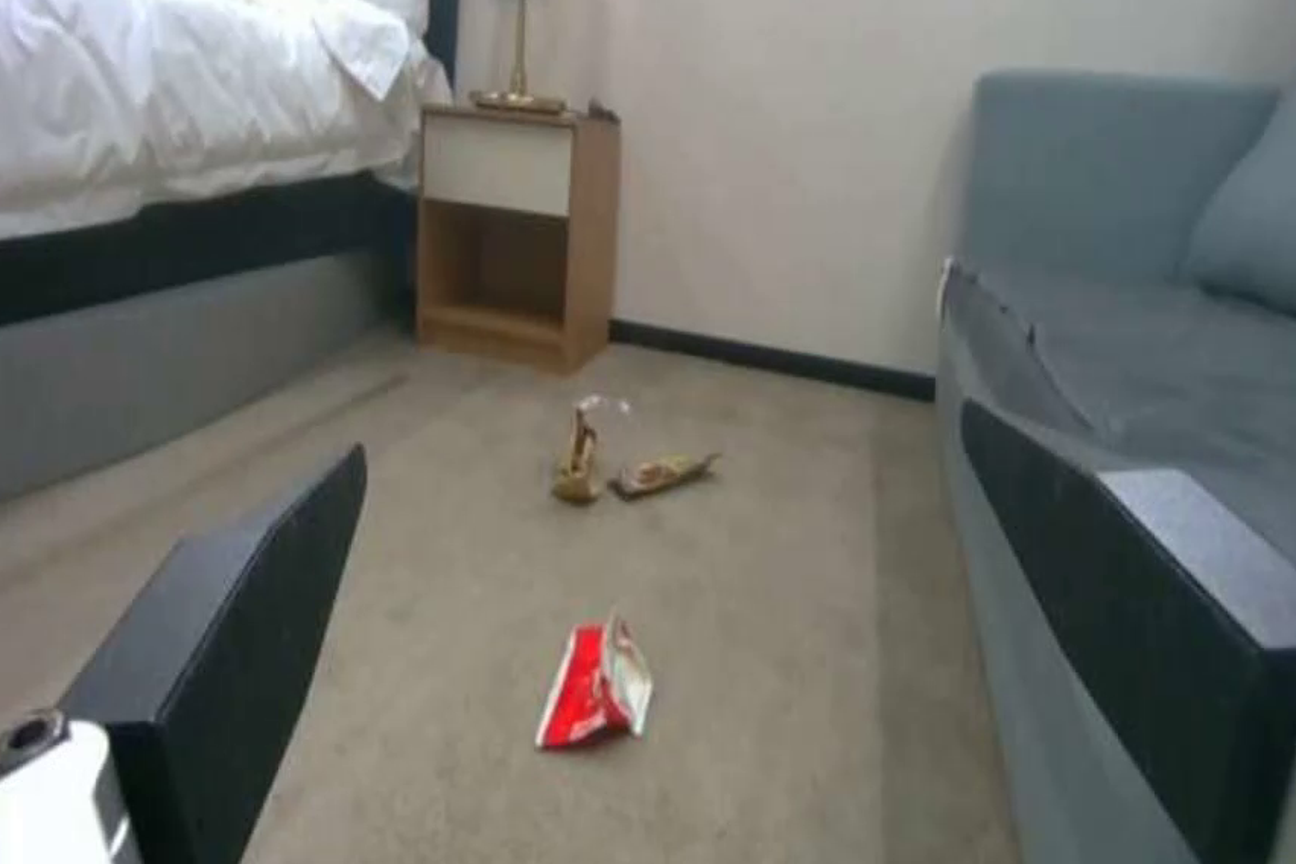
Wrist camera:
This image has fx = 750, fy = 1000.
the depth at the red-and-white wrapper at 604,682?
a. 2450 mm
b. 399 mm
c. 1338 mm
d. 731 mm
d
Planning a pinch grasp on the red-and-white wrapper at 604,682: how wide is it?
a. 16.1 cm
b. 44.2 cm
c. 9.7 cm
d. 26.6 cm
c
